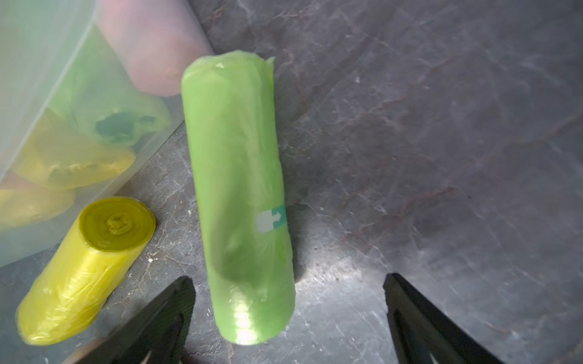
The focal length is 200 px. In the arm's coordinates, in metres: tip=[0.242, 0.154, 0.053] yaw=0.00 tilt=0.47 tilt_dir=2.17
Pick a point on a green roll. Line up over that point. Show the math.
Green roll: pixel (227, 82)
Where the gripper would land: (308, 249)
Gap right in the image ≈ -0.032 m
Gap up in the image ≈ 0.093 m
Image right, in the arm's axes = (cos(yaw), sin(yaw)) = (cos(0.00), sin(0.00)) = (1.000, 0.000)
Image up, in the arm's axes = (-sin(yaw), cos(yaw)) = (0.000, 1.000)
Move = gap right × image right + gap up × image up = -0.032 × (1.000, 0.000) + 0.093 × (0.000, 1.000) = (-0.032, 0.093) m
Goal = tip + move = (0.242, 0.154) + (-0.032, 0.093) = (0.210, 0.247) m
Distance to move = √((-0.032)² + 0.093²) = 0.098 m
Lined up before the move (within 0.02 m)? 0.098 ≥ 0.02, so no
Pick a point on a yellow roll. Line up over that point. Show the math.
Yellow roll: pixel (108, 237)
Where the gripper would land: (308, 249)
Gap right in the image ≈ -0.136 m
Gap up in the image ≈ 0.007 m
Image right, in the arm's axes = (cos(yaw), sin(yaw)) = (cos(0.00), sin(0.00)) = (1.000, 0.000)
Image up, in the arm's axes = (-sin(yaw), cos(yaw)) = (0.000, 1.000)
Move = gap right × image right + gap up × image up = -0.136 × (1.000, 0.000) + 0.007 × (0.000, 1.000) = (-0.136, 0.007) m
Goal = tip + move = (0.242, 0.154) + (-0.136, 0.007) = (0.106, 0.161) m
Distance to move = √((-0.136)² + 0.007²) = 0.136 m
Lined up before the move (within 0.02 m)? 0.136 ≥ 0.02, so no
